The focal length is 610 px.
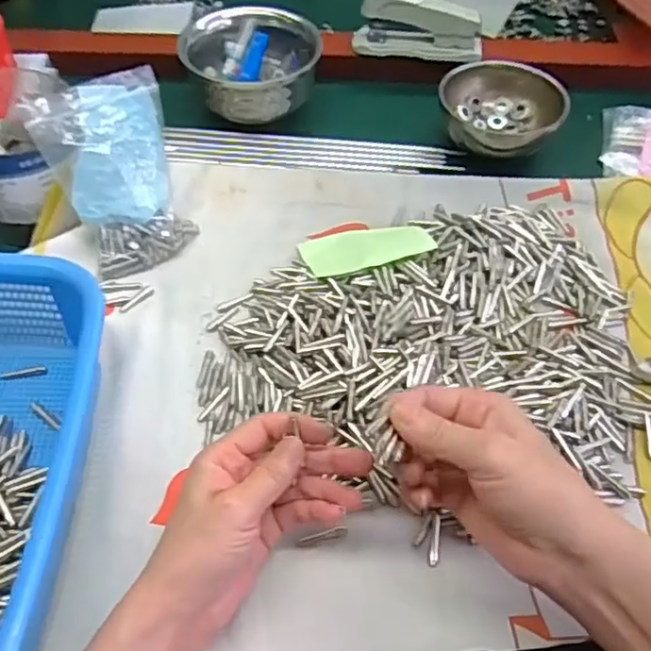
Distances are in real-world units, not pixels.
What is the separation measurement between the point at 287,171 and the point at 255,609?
0.36m

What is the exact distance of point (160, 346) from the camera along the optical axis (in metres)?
0.43

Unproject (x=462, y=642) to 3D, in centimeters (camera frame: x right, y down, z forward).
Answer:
(7.1, 16.6, 30.7)

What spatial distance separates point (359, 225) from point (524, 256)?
13.1 cm

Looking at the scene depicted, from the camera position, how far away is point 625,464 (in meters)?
0.38

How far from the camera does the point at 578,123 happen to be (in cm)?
60.6

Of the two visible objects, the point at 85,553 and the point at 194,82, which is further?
the point at 194,82

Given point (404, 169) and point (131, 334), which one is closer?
point (131, 334)

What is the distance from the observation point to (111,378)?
413mm

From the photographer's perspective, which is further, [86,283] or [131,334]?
[131,334]

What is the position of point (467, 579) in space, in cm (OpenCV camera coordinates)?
(7.9, 14.2, 33.1)

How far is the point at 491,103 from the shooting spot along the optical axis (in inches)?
23.15

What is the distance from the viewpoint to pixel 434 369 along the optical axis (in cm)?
39.3

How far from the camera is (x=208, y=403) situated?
1.319 feet

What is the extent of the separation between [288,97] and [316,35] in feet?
0.19

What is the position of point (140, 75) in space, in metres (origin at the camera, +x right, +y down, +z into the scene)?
(-0.132, -0.177, 0.454)

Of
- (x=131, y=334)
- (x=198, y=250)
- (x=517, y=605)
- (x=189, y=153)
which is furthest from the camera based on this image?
(x=189, y=153)

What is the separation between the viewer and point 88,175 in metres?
0.45

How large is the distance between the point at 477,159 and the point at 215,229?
0.24 metres

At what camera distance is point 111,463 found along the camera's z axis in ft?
1.22

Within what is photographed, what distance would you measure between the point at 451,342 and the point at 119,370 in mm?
227

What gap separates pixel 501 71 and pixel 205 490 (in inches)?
18.01

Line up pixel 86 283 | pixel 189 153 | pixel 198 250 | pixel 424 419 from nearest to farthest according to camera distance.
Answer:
pixel 424 419, pixel 86 283, pixel 198 250, pixel 189 153
